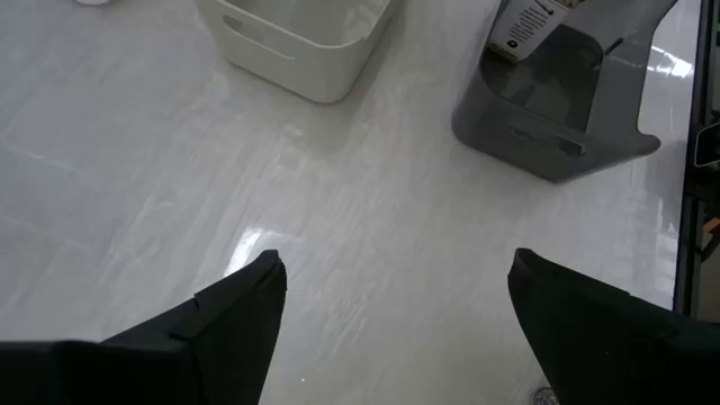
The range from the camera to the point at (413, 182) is 309 mm.
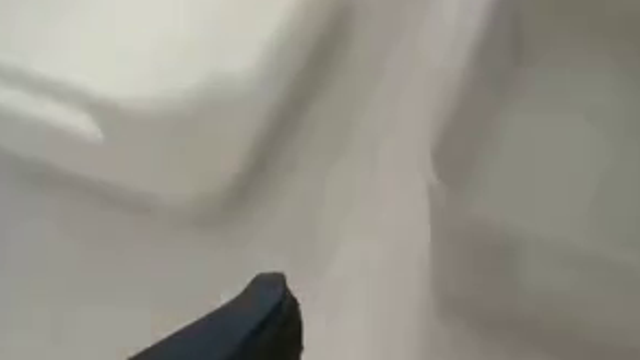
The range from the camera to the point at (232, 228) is 314 mm.
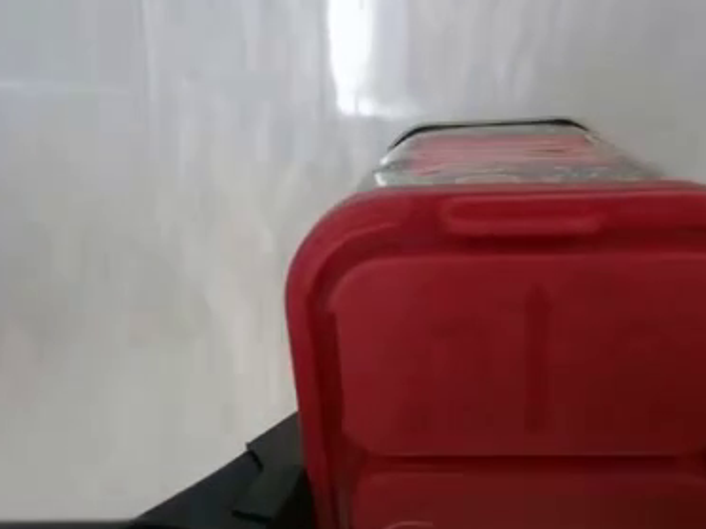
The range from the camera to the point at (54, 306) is 212 mm.
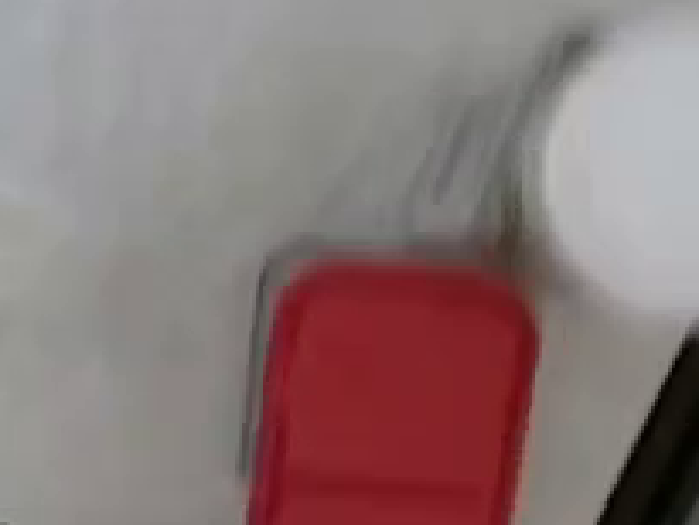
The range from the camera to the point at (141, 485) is 273 mm.
